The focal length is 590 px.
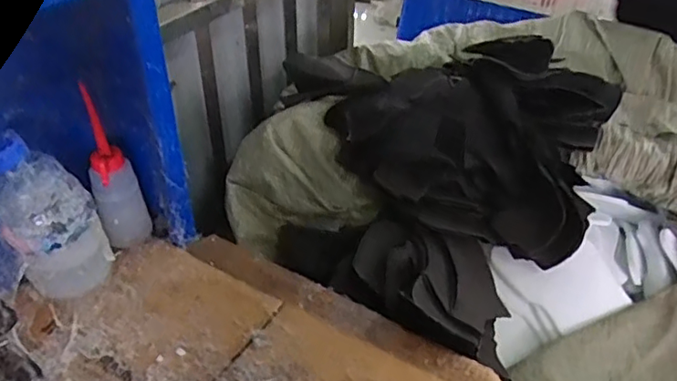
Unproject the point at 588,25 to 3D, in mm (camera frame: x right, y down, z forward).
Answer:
(432, -285, 1020)

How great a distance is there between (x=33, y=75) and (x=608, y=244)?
2.405 feet

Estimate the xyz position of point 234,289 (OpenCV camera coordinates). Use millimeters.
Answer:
(-107, 102, 609)

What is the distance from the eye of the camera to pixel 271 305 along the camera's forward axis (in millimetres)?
588

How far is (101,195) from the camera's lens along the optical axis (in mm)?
610

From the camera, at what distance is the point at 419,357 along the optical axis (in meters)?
0.547

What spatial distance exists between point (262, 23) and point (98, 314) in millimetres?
563

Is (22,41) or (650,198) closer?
(22,41)

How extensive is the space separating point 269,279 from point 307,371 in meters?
0.126

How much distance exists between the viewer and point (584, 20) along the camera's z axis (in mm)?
1027

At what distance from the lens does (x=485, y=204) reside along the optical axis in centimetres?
71.1

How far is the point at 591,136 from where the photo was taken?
77.4 centimetres

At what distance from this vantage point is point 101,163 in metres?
0.588

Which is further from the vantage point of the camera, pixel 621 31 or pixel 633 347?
pixel 621 31

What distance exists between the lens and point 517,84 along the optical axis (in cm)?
75.6

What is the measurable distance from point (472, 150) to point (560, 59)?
0.934 feet

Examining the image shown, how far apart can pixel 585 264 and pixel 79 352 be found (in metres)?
0.615

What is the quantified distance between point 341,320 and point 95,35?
37.0cm

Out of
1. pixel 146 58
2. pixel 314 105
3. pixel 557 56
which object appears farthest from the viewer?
pixel 557 56

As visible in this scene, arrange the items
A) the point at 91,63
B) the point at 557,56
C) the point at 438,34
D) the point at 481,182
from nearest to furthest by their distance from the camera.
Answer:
1. the point at 91,63
2. the point at 481,182
3. the point at 557,56
4. the point at 438,34

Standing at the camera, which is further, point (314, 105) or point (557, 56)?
point (557, 56)

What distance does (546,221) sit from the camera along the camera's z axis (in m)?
0.742

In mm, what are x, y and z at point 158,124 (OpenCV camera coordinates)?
(-174, -64, 569)
